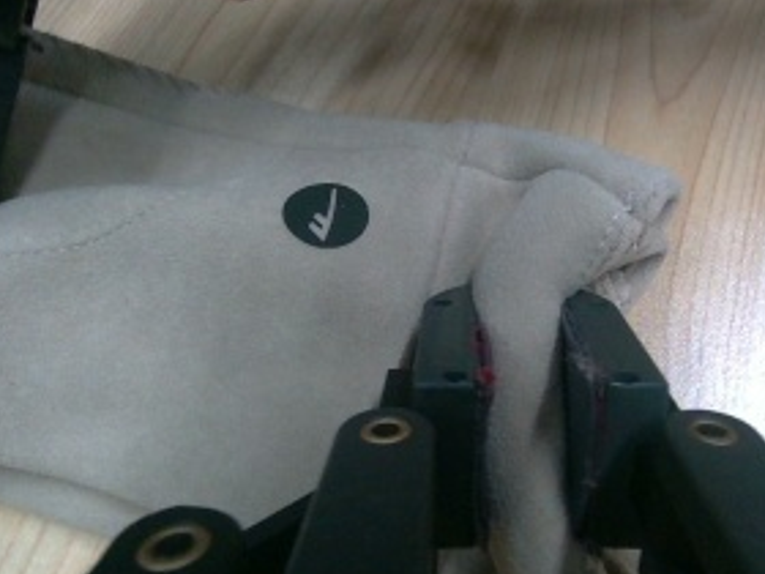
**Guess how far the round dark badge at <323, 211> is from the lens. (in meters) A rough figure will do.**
about 0.11 m

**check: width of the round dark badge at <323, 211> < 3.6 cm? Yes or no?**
yes

